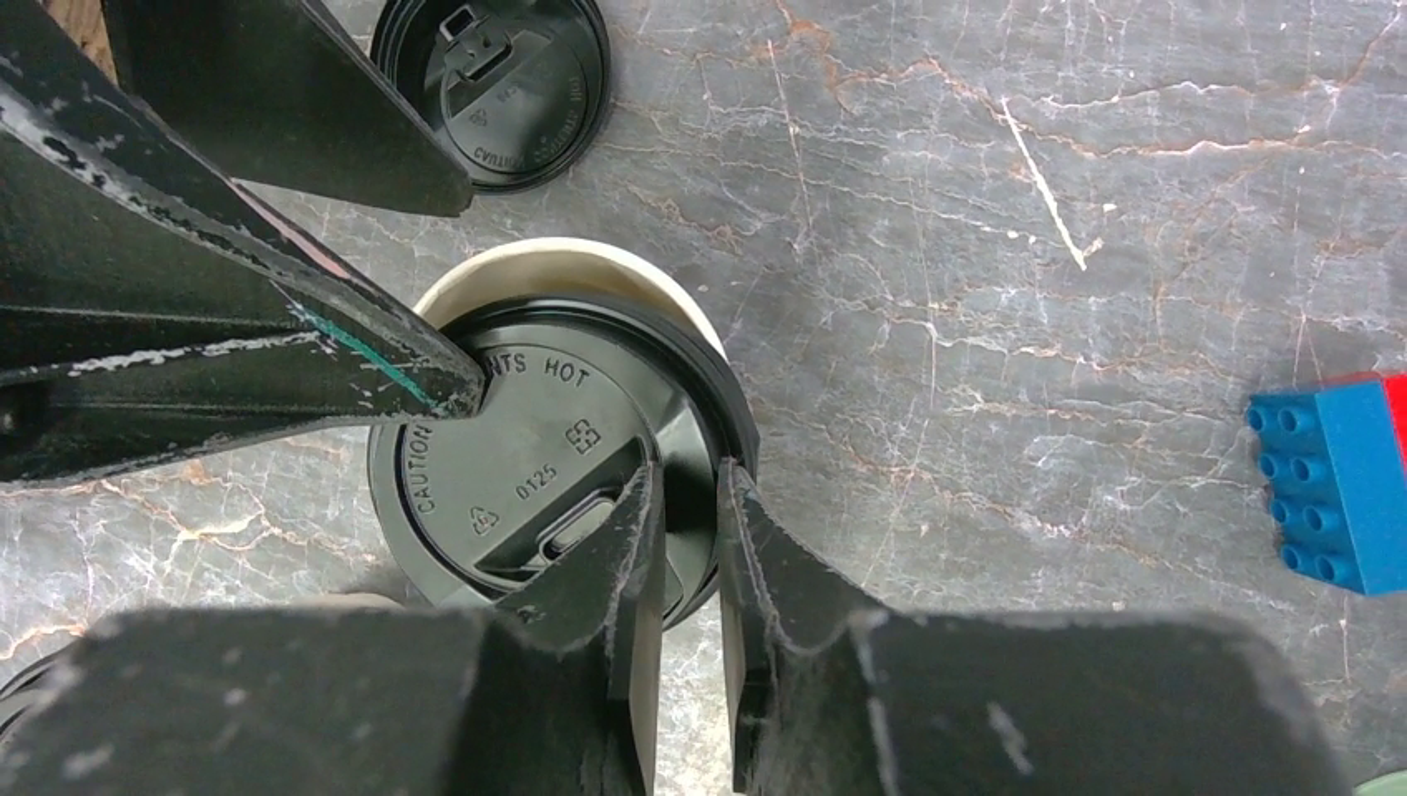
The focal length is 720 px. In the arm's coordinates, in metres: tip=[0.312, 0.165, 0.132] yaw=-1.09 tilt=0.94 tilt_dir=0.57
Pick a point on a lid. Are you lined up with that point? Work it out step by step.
Lid: at (495, 65)
Going straight down, the gripper lands at: (694, 480)
Offset right in the image ~ -0.092 m
Offset up in the image ~ 0.153 m
Image right, in the arm's axes = (cos(yaw), sin(yaw)) = (cos(-1.09), sin(-1.09)) = (0.462, -0.887)
Image up, in the arm's axes = (-sin(yaw), cos(yaw)) = (0.887, 0.462)
Move = offset right * image right + offset up * image up = -0.092 * (0.462, -0.887) + 0.153 * (0.887, 0.462) = (0.093, 0.152) m
Target = tip + move = (0.312, 0.165) + (0.093, 0.152) = (0.405, 0.317) m
Length of the move = sqrt(0.093**2 + 0.152**2) = 0.178 m
Lined up (within 0.02 m)? 0.178 >= 0.02, so no
